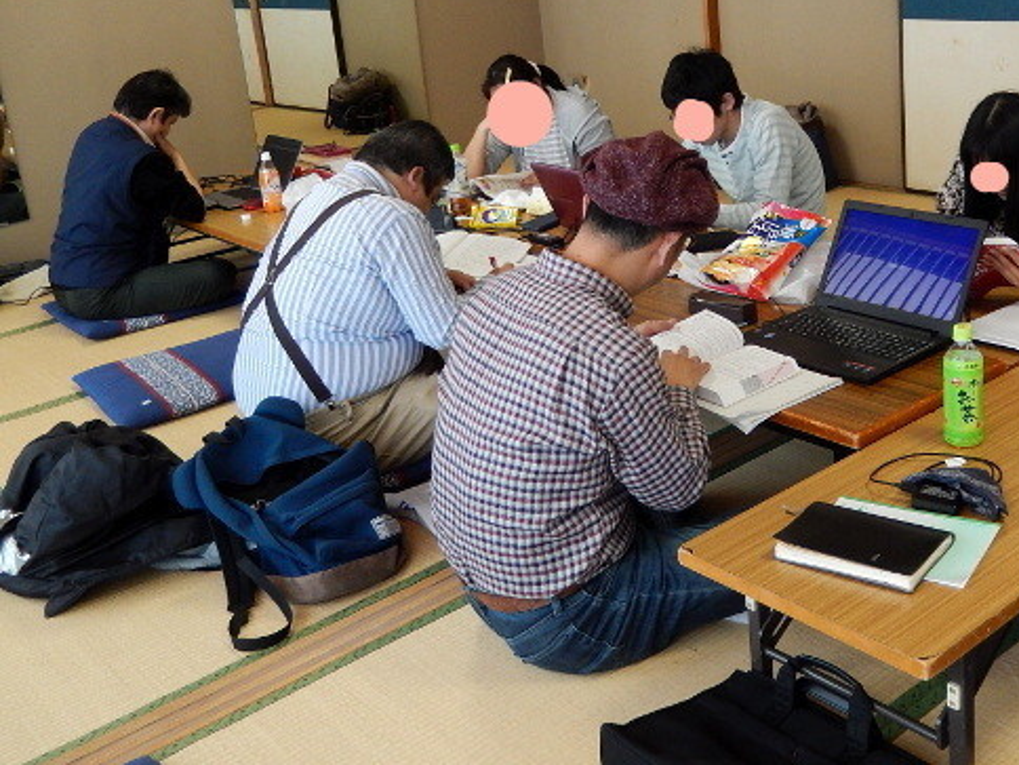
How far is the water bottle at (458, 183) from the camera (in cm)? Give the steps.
Edge pixels: (459, 145), (450, 216)
Physical size ~ 23.4 cm
Apparent size = sqrt((459 - 450)**2 + (216 - 145)**2) = 72 px
Focal length ~ 1250 px
Distance = focal length * physical size / apparent size = 1250 * 23.4 / 72 = 406.2 cm
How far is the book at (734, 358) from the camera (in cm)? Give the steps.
Edge pixels: (652, 338), (798, 368)
Physical size ~ 30.6 cm
Apparent size = sqrt((798 - 652)**2 + (368 - 338)**2) = 149 px
Distance = focal length * physical size / apparent size = 1250 * 30.6 / 149 = 256.7 cm
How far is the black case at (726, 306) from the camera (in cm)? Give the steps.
Edge pixels: (688, 299), (757, 316)
Physical size ~ 16.4 cm
Apparent size = sqrt((757 - 688)**2 + (316 - 299)**2) = 71 px
Distance = focal length * physical size / apparent size = 1250 * 16.4 / 71 = 288.7 cm
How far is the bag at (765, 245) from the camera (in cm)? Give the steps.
Edge pixels: (798, 208), (728, 291)
Physical size ~ 27.3 cm
Apparent size = sqrt((798 - 728)**2 + (291 - 208)**2) = 109 px
Distance = focal length * physical size / apparent size = 1250 * 27.3 / 109 = 313.1 cm
